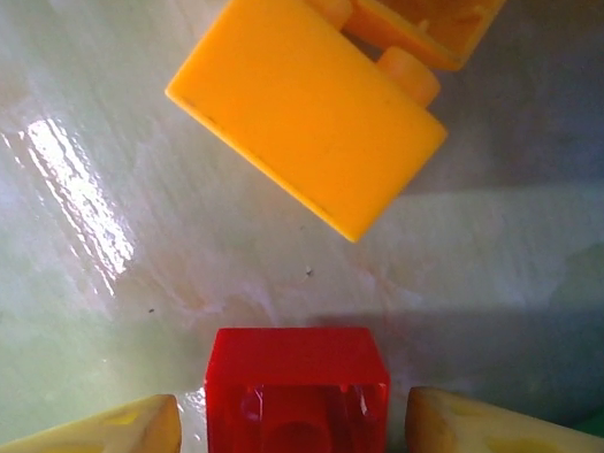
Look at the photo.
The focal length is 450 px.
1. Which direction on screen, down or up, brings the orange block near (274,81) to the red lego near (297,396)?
down
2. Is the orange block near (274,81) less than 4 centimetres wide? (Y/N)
Y
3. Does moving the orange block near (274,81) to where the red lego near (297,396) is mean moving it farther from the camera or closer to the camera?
farther
